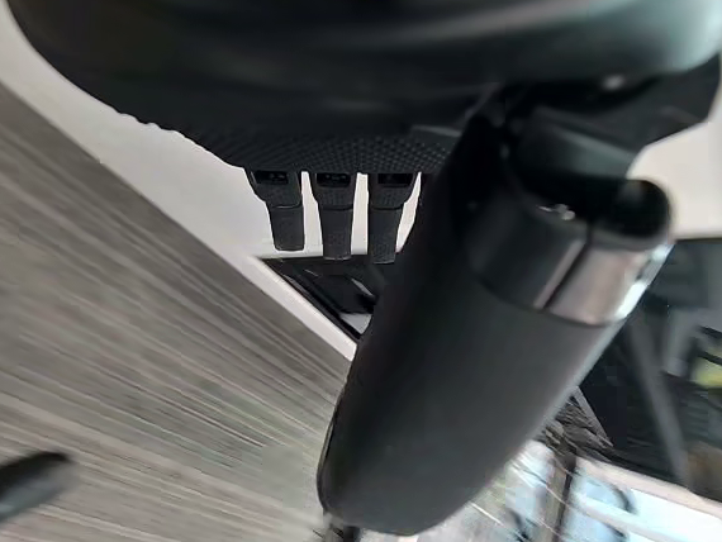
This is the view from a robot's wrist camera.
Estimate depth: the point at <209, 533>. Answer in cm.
70.0 cm.

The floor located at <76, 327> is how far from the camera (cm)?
54.4 cm.

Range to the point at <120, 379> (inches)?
23.0 in.

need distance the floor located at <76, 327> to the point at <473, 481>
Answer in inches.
25.5 in.

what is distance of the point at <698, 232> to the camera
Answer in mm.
211 mm.

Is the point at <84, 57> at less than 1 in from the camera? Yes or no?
No.

